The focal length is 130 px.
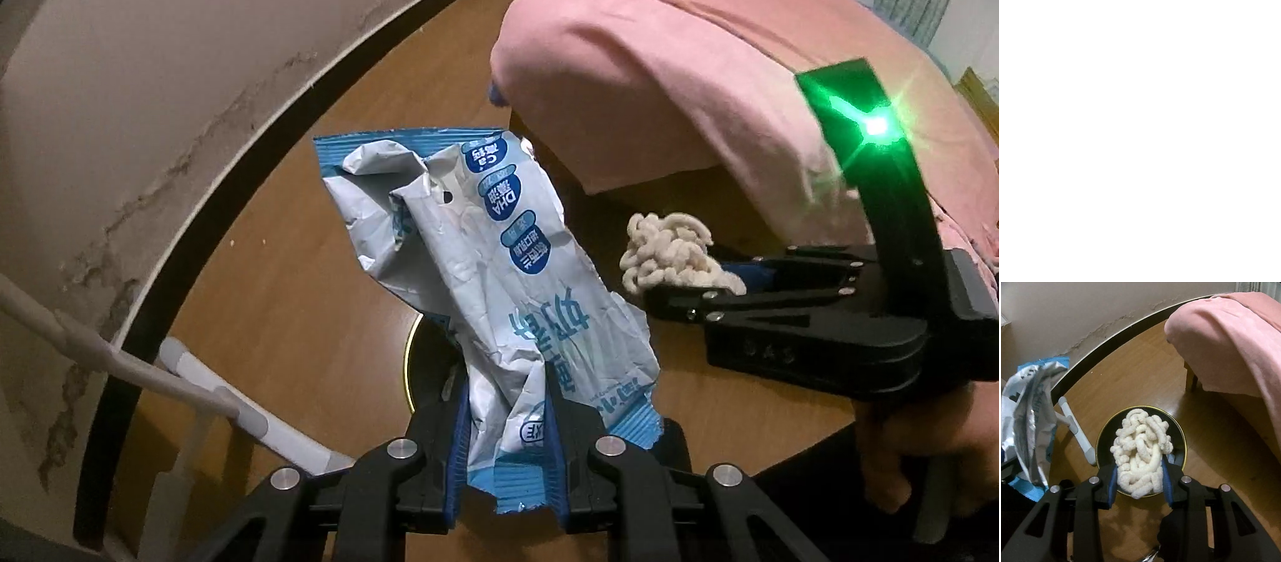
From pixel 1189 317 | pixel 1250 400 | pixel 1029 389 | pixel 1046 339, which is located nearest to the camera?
pixel 1029 389

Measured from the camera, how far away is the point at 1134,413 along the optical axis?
0.134 m

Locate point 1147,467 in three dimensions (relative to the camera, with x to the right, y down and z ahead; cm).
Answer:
(0.5, 3.4, 9.6)

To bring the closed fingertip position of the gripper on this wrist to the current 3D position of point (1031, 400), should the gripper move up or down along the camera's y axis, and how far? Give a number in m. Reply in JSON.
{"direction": "up", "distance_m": 0.058}

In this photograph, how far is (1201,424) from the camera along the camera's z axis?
584mm

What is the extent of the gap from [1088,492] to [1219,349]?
12.35 inches

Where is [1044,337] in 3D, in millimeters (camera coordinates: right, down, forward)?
(-520, -456, 463)

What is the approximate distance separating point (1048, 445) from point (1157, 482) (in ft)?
0.352

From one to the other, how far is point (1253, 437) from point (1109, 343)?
41.64 inches

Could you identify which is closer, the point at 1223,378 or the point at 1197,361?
the point at 1223,378

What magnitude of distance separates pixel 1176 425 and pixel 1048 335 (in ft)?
2.533

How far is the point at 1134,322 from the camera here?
785mm

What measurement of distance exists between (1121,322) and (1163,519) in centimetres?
116.9

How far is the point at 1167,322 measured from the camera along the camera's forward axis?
27.4cm

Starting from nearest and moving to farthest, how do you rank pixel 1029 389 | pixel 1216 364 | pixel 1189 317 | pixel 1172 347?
pixel 1029 389 < pixel 1189 317 < pixel 1216 364 < pixel 1172 347

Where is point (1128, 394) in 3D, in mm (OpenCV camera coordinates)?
(-69, -147, 709)

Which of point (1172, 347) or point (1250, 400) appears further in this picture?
point (1172, 347)

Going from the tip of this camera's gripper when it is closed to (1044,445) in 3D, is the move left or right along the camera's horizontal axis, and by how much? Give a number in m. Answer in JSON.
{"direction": "left", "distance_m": 0.093}

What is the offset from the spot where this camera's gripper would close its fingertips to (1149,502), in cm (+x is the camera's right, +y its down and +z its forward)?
(3.4, 31.7, 38.7)

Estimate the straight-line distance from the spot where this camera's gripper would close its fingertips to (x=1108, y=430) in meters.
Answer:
0.287

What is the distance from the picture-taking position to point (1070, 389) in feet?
2.683

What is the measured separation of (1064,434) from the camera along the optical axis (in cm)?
70.6

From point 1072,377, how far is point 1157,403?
23.75 inches

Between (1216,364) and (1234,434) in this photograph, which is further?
(1234,434)

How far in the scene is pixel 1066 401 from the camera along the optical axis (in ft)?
2.521

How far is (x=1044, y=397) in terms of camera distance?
103 millimetres

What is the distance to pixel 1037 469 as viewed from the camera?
0.083m
